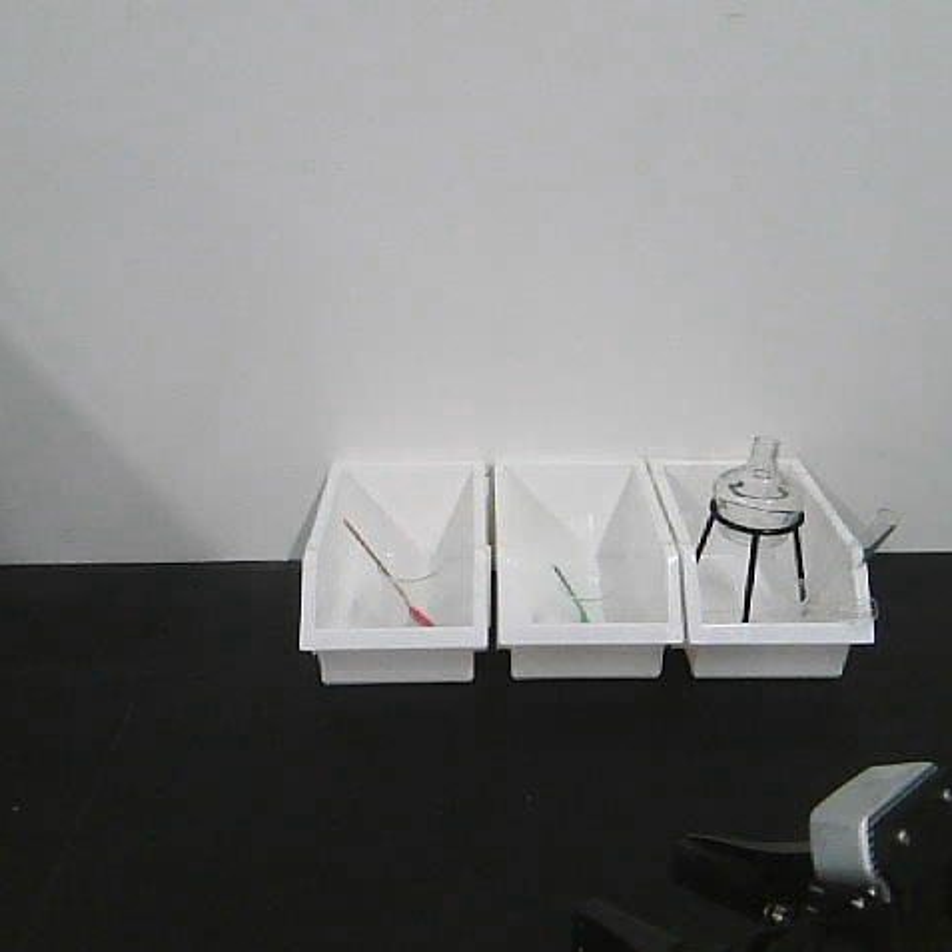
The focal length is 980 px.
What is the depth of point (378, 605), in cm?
94.7
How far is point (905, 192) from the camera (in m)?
0.90
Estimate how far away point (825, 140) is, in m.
0.88
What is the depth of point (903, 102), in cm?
87.2
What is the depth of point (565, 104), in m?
0.86
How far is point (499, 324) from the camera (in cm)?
93.9
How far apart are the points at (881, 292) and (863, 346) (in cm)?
5.4
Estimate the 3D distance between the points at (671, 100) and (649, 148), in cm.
4.3
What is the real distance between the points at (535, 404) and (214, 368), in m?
0.31
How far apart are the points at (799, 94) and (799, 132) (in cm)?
3.2
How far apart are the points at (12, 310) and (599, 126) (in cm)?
56.8
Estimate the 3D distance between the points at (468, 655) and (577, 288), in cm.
35.7
